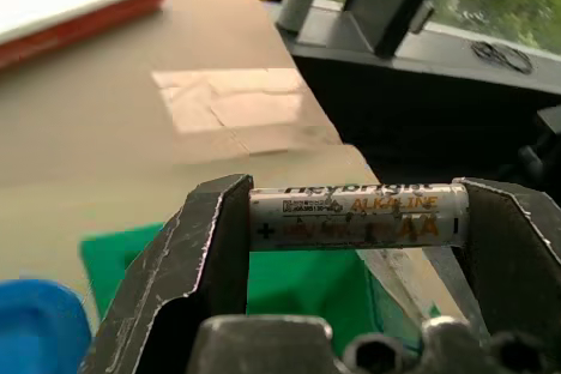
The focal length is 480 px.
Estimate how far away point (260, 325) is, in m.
0.061
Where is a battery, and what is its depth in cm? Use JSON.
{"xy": [356, 215], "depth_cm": 10.5}
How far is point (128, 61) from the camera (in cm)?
30.4
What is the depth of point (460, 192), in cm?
10.5
